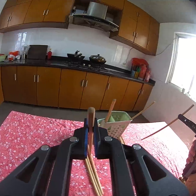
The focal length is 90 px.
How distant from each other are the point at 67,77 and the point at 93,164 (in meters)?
1.253

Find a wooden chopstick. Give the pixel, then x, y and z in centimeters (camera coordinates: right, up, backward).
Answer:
(91,119), at (-0.8, -2.4, -10.2)

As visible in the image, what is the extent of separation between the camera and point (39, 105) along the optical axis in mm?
1371

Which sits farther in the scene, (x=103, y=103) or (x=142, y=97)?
(x=142, y=97)

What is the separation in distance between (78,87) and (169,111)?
179.1 centimetres

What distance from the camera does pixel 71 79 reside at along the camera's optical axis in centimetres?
133.9

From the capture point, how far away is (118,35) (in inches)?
54.80

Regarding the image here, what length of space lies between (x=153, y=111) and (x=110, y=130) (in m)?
1.933

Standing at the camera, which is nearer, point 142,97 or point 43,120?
point 43,120

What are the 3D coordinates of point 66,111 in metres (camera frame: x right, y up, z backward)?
(-0.546, -0.237, -1.550)

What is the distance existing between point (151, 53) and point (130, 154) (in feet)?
7.729

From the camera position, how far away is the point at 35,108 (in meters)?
1.332

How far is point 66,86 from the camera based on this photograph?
1369 millimetres

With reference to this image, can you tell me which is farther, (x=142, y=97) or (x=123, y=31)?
(x=142, y=97)

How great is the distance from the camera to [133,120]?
179.9 centimetres

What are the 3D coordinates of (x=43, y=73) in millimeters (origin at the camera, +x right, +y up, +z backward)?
(-801, 362, -1163)

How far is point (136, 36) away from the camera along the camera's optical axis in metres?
1.456

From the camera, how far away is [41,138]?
1.004ft

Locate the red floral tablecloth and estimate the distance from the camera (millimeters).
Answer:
(30, 132), 305 millimeters

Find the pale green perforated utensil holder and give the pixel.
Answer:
(118, 126)
